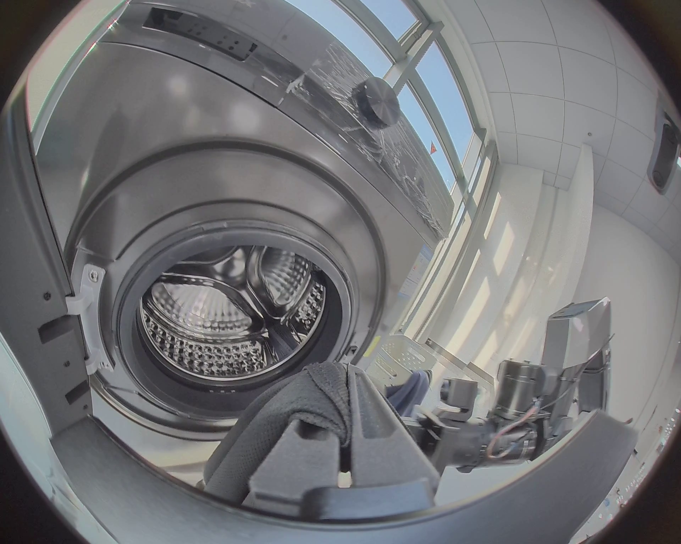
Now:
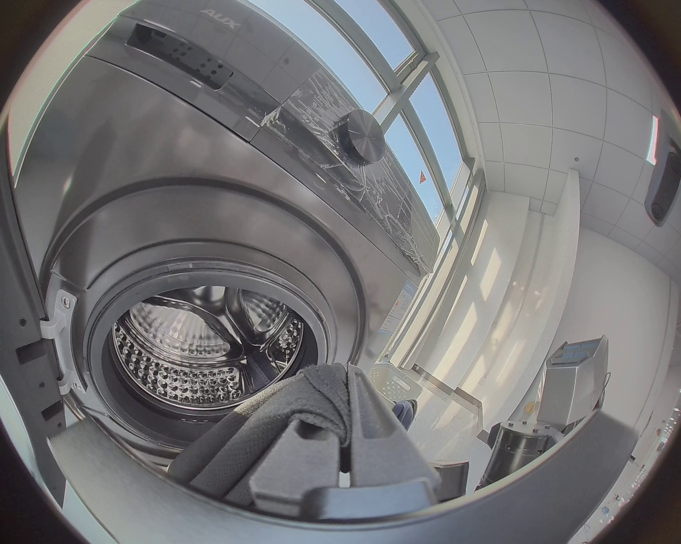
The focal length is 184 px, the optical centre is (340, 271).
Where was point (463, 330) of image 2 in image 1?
[476, 304]
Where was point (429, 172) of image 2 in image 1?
[439, 143]
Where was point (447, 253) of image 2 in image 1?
[460, 227]
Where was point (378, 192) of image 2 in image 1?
[396, 154]
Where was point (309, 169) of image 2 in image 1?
[331, 129]
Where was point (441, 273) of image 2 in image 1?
[454, 247]
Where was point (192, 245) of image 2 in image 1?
[223, 206]
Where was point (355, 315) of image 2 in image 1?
[376, 276]
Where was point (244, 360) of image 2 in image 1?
[265, 333]
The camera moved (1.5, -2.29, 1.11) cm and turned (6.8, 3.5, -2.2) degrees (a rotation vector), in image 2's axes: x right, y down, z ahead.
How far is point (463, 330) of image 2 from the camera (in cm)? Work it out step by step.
Same point in image 1: (476, 304)
Lens distortion: too large to triangulate
Estimated depth ~ 196.7 cm
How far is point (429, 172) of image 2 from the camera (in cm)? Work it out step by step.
Same point in image 1: (439, 143)
Lens distortion: too large to triangulate
Estimated depth ~ 156.1 cm
